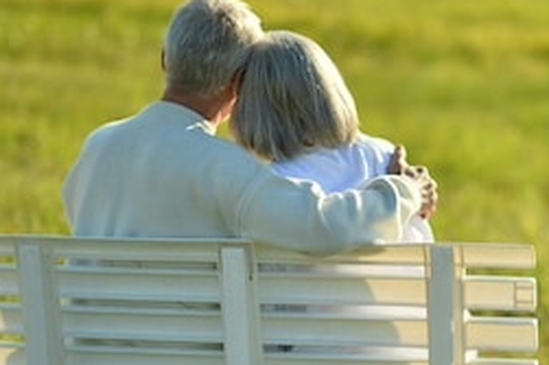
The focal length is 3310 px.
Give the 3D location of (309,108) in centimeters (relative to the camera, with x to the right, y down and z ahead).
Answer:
(9, -20, 885)

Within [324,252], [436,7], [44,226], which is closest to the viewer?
[324,252]

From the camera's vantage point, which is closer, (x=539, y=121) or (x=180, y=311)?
(x=180, y=311)

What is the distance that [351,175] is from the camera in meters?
8.95

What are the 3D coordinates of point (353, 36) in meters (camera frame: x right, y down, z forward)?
(0.80, -1.49, 33.59)

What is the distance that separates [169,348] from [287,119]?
70 cm

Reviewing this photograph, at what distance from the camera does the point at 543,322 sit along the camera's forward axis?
14977mm

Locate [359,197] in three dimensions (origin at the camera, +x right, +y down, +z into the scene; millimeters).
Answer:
(213, 38, 8257)

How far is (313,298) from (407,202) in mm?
352

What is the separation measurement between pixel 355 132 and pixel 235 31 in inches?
19.0

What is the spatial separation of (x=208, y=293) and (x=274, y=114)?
0.64 m

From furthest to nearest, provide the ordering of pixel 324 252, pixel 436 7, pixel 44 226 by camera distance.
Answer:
pixel 436 7 → pixel 44 226 → pixel 324 252

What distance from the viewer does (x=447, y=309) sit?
8103 millimetres

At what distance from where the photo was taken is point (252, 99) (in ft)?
29.3

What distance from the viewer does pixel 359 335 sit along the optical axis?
8.42 metres

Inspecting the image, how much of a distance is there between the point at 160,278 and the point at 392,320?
0.62 metres

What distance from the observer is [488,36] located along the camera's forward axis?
111ft

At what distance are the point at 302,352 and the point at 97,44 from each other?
22411mm

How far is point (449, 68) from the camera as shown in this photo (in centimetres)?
3120

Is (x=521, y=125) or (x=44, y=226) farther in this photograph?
(x=521, y=125)

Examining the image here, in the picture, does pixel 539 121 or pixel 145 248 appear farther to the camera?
pixel 539 121

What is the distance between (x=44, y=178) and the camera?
2019 cm

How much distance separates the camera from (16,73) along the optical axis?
27.7 m
